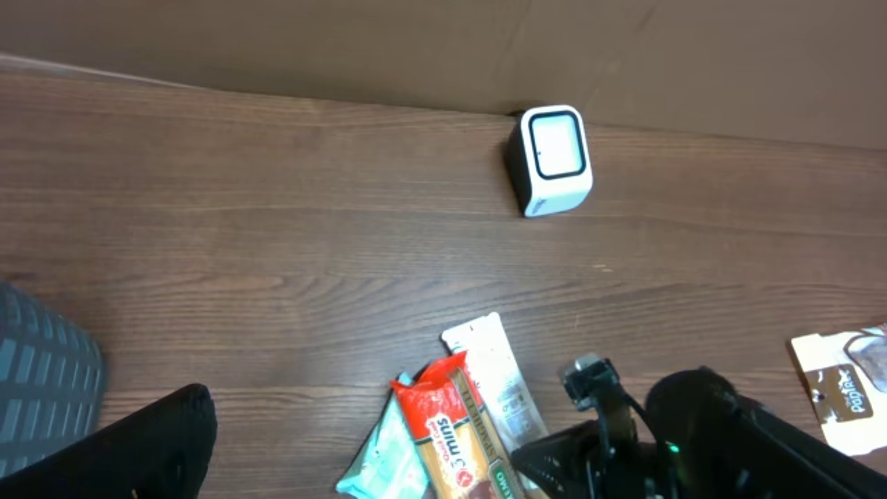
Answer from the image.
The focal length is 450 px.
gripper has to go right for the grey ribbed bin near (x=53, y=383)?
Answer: no
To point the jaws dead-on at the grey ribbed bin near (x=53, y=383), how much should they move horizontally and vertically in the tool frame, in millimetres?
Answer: 315 millimetres to the left / 180 millimetres down
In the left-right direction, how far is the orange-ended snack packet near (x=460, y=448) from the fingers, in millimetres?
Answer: 14 millimetres to the right
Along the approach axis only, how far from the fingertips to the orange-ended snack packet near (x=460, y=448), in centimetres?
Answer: 24.7 centimetres
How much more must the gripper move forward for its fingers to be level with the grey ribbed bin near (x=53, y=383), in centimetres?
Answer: 20.2 centimetres
